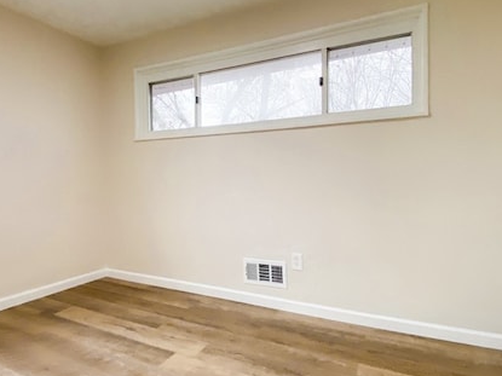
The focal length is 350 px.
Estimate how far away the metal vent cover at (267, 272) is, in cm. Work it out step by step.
Edge pixels: (244, 270), (286, 275)
Actual size ≈ 34.2 cm
Size in pixels = √((286 - 244)² + (275 - 270)²) = 42 px
Depth = focal length × actual size / size in pixels = 350 × 34.2 / 42 = 285.0 cm
